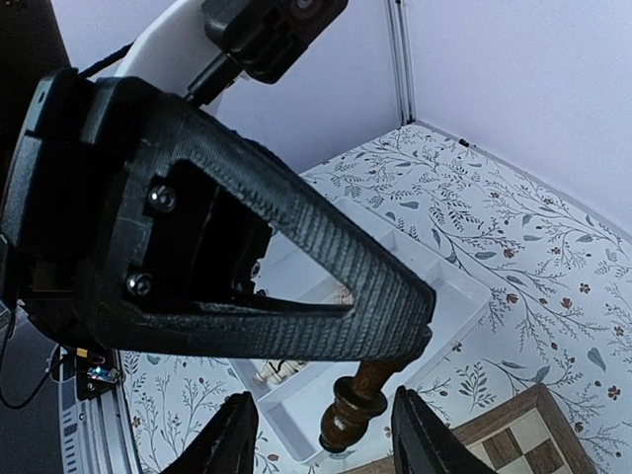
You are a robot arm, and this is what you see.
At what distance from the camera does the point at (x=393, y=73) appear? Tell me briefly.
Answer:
Depth: 69.7 cm.
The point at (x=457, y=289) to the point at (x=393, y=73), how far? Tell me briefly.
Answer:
Somewhere around 53.9 cm.
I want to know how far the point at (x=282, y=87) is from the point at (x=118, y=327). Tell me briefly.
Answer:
Roughly 61.1 cm in a straight line.
